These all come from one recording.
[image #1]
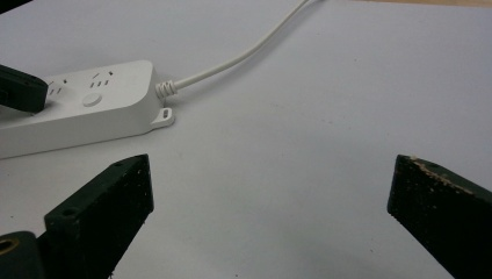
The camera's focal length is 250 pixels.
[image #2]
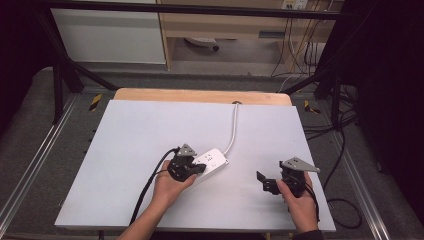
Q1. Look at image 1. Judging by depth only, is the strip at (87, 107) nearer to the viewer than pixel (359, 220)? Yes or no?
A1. no

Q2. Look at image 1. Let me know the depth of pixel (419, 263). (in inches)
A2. approximately 5.0 in

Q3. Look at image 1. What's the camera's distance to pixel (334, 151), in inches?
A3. approximately 6.9 in

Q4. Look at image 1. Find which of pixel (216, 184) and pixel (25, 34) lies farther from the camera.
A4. pixel (25, 34)

